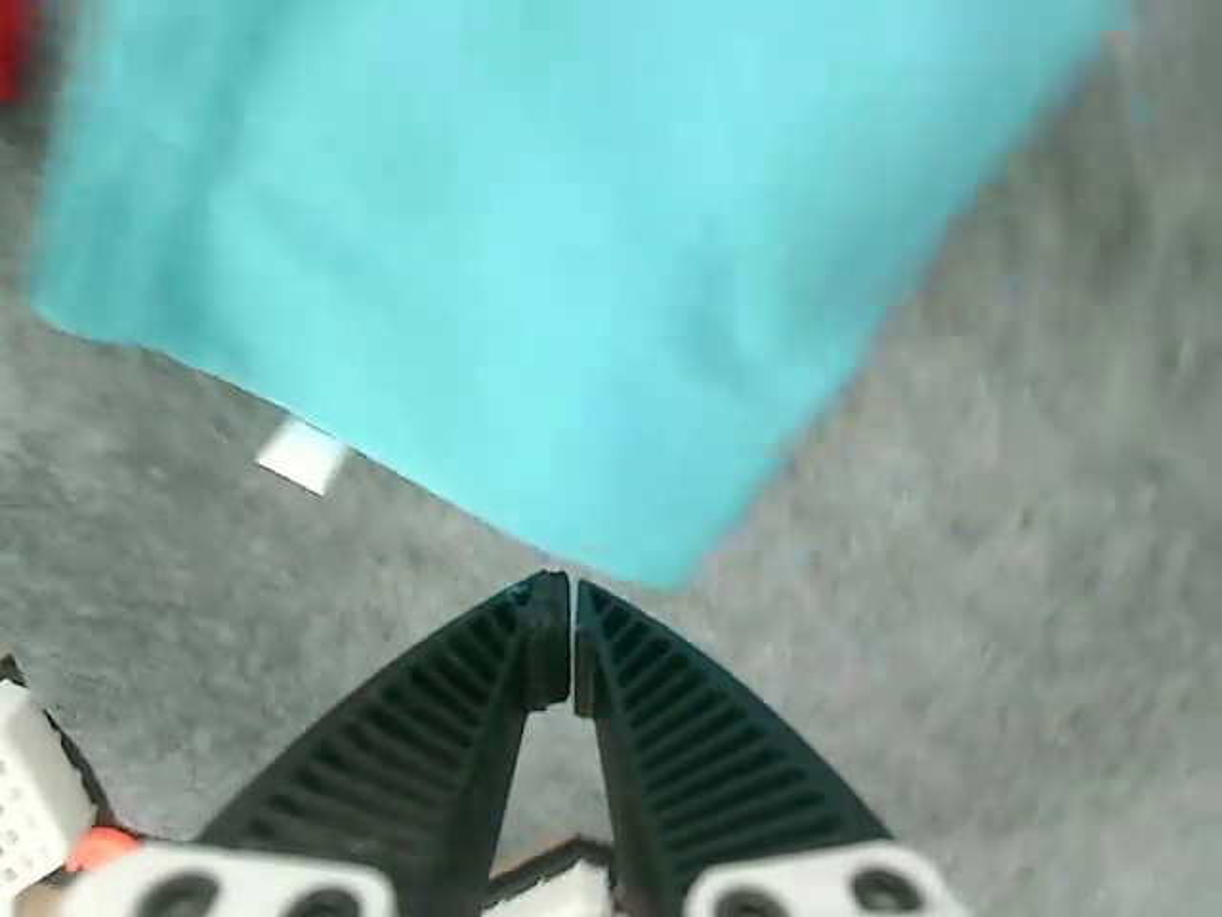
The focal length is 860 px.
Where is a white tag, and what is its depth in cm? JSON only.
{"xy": [300, 455], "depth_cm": 21.4}
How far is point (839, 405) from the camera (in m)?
0.21
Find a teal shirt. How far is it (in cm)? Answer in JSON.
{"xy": [533, 251], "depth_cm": 19.3}
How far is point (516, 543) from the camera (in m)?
0.22
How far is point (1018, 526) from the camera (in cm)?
22.0
